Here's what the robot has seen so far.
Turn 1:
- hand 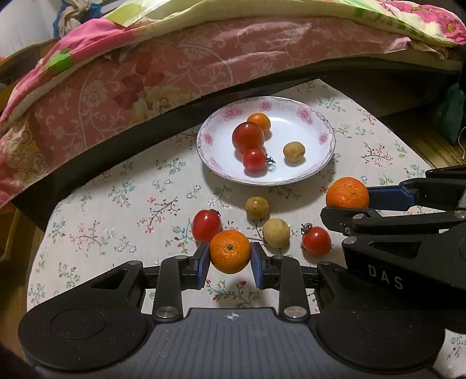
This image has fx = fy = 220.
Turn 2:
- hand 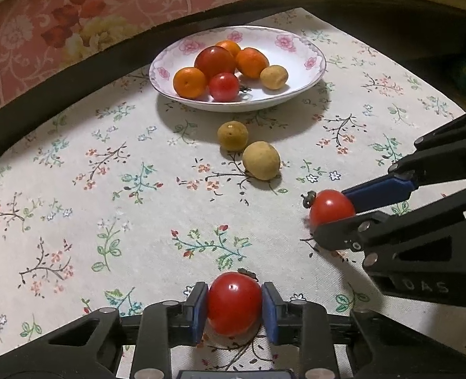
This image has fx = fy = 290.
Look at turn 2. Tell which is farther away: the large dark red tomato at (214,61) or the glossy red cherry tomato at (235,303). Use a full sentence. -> Comparing the large dark red tomato at (214,61) with the glossy red cherry tomato at (235,303), the object at greater depth is the large dark red tomato.
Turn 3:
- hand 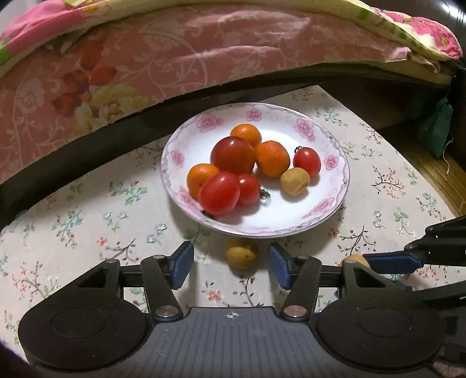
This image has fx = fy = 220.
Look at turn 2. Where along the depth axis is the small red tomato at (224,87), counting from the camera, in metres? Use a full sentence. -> Looking through the camera, the small red tomato at (224,87) is about 0.260 meters away.
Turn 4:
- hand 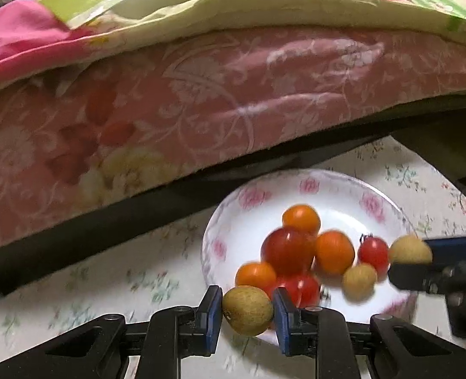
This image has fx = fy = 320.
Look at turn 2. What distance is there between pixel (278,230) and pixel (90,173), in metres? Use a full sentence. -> Between pixel (278,230) and pixel (90,173), the distance is 0.174 meters.
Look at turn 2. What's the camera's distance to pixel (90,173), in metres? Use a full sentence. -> Pixel (90,173) is at a depth of 0.241 meters.
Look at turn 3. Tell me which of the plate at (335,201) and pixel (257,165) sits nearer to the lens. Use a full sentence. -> Looking at the plate at (335,201) and pixel (257,165), the camera sits closer to the plate at (335,201).
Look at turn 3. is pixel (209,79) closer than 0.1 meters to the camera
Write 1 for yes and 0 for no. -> 0
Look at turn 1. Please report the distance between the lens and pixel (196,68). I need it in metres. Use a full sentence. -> The depth of pixel (196,68) is 0.272 meters.
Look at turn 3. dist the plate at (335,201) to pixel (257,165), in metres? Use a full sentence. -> distance from the plate at (335,201) to pixel (257,165) is roughly 0.088 meters
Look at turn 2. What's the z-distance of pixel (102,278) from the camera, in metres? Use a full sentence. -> The image puts pixel (102,278) at a depth of 0.179 meters.
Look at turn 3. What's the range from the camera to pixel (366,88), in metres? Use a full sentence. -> In camera coordinates, pixel (366,88) has a depth of 0.350 meters.
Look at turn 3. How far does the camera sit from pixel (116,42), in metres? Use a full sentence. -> The range from the camera to pixel (116,42) is 0.158 meters.
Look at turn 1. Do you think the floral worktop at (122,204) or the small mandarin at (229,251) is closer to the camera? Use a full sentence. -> Of the floral worktop at (122,204) and the small mandarin at (229,251), the camera is closer to the small mandarin.
